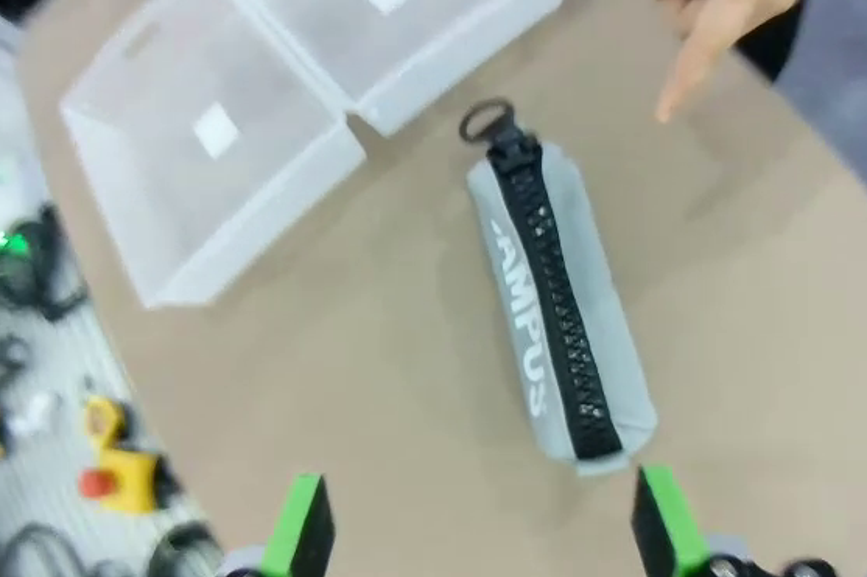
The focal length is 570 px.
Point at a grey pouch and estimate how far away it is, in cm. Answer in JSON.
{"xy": [592, 412], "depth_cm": 30.4}
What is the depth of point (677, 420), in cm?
37.5
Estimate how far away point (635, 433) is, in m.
0.367
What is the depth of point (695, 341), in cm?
37.8
